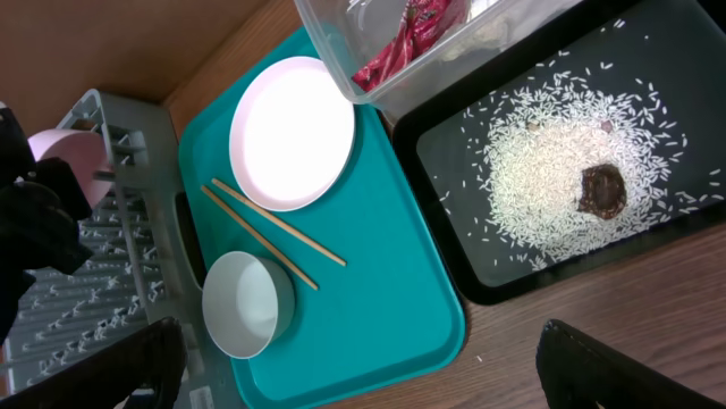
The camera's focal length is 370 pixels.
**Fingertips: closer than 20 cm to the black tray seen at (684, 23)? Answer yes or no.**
No.

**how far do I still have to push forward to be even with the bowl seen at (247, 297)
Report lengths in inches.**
11.9 in.

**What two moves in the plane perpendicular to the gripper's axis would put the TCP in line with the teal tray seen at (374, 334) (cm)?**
Right 1.4 cm / down 21.5 cm.

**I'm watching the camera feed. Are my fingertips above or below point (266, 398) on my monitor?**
Above.

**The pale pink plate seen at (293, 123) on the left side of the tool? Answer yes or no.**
Yes.

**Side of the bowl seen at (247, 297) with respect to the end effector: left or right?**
Left.

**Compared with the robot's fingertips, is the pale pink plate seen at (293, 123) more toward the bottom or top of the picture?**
Top.

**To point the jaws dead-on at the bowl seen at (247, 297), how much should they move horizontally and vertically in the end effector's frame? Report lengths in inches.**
Left 5.7 in / down 9.1 in.

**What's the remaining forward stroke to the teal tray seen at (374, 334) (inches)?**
8.8 in.

